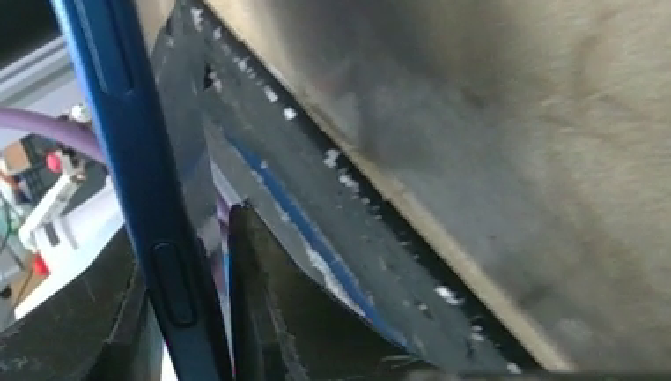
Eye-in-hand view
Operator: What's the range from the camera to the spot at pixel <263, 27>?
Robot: 7 inches
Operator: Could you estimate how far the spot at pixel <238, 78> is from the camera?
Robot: 8 inches
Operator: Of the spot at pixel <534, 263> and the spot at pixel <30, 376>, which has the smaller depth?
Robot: the spot at pixel <30, 376>
